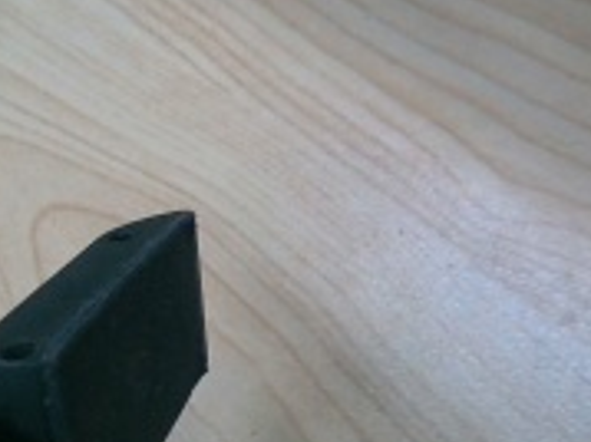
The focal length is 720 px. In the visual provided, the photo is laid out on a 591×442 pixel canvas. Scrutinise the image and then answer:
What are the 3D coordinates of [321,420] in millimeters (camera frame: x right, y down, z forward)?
(5, 35, 128)

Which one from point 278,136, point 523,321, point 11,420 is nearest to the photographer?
point 11,420

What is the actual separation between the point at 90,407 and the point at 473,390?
0.073 m

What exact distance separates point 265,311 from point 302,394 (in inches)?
0.74

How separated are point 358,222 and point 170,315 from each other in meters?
0.067

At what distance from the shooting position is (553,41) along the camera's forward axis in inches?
6.41

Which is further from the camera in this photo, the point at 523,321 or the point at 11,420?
the point at 523,321

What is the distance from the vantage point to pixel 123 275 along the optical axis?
0.080 metres

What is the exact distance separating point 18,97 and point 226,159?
6.1 cm

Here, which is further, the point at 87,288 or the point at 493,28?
the point at 493,28

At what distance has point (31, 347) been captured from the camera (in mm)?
70

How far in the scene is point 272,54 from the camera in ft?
0.592

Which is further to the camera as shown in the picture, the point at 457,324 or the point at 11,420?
the point at 457,324

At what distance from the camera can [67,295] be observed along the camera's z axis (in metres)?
0.078

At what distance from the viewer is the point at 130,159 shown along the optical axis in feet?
0.561

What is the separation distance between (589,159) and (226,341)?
0.083m

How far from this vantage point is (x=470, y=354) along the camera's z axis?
0.128 meters

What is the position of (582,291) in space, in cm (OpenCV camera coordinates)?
(5.4, 1.3, 12.9)

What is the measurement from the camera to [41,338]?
0.231 ft

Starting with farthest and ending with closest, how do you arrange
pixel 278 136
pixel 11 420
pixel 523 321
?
pixel 278 136 → pixel 523 321 → pixel 11 420

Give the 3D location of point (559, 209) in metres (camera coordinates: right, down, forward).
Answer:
(0.053, -0.002, 0.139)

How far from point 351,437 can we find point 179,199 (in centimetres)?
6.5

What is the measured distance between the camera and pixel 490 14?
17.2cm
